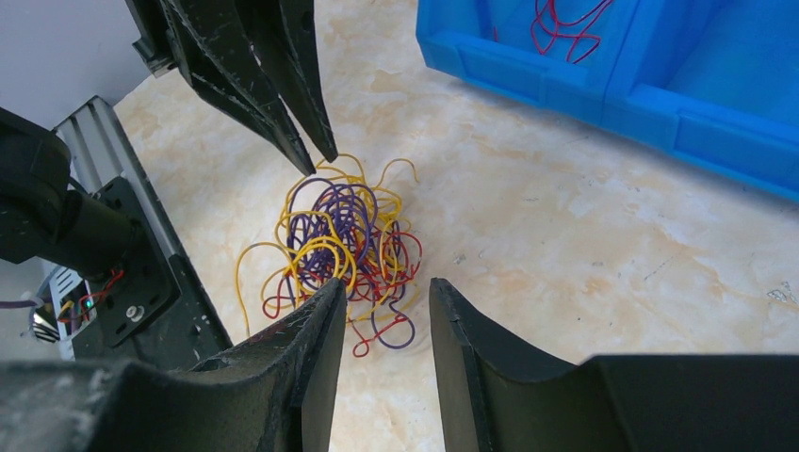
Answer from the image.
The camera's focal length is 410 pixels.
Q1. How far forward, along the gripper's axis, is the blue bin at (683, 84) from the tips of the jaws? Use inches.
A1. Approximately 6.9 inches.

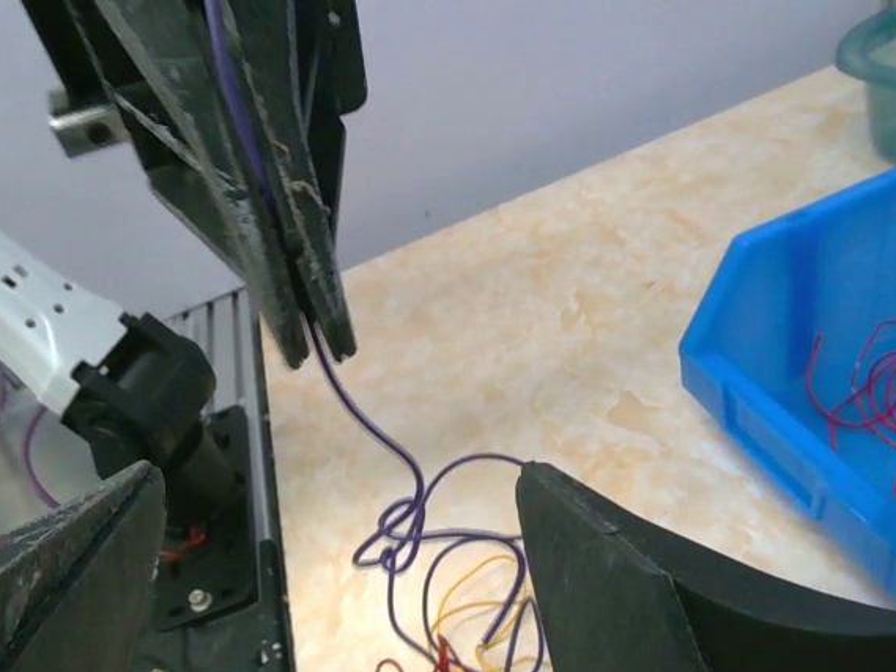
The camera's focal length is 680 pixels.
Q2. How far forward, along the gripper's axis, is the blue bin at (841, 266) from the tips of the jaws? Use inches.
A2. Approximately 7.8 inches.

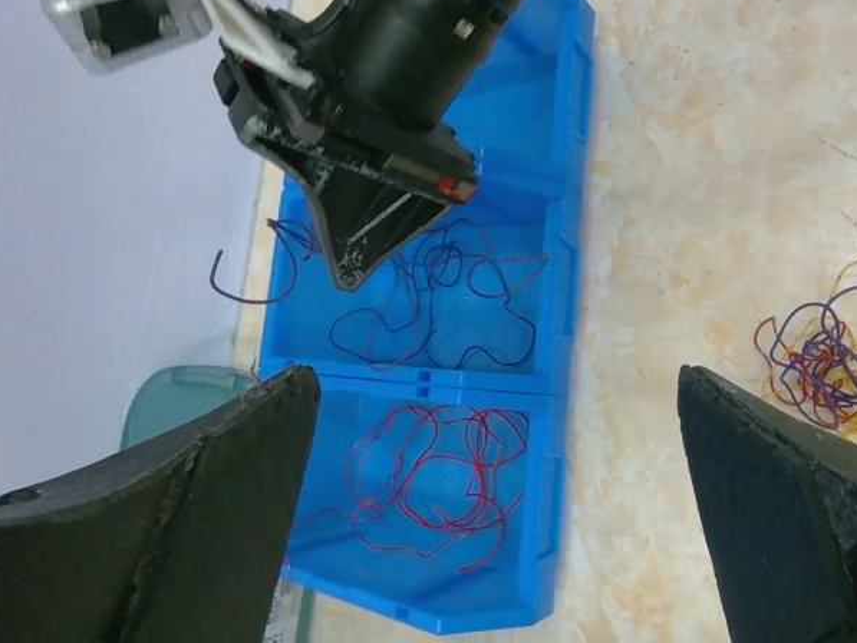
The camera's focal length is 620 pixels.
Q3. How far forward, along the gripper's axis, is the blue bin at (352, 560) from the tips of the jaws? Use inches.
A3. Approximately 2.8 inches.

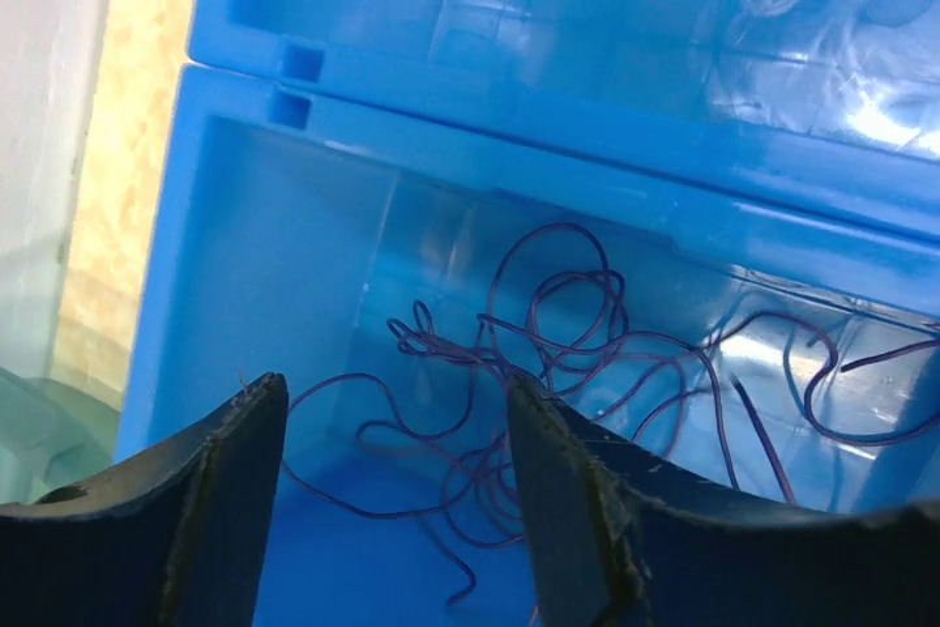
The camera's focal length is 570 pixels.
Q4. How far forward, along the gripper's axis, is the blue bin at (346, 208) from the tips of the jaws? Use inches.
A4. Approximately 3.2 inches.

